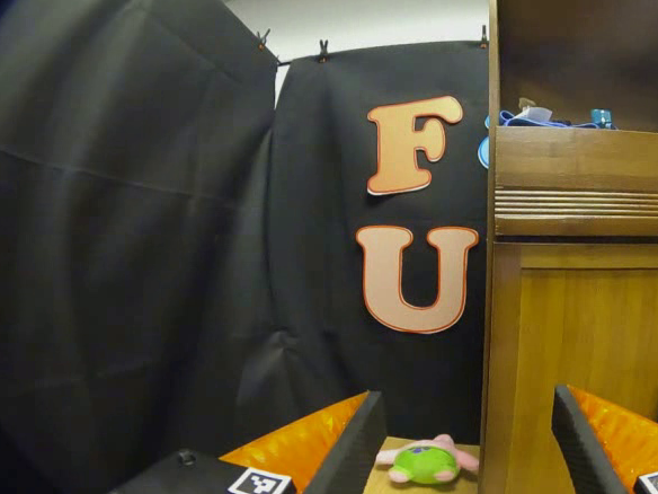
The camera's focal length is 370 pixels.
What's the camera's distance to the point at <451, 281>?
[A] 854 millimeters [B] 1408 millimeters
A
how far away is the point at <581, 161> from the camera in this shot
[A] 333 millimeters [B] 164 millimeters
A
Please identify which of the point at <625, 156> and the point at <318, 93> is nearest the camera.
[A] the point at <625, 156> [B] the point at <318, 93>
A
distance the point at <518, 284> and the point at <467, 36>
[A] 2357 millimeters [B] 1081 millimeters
B
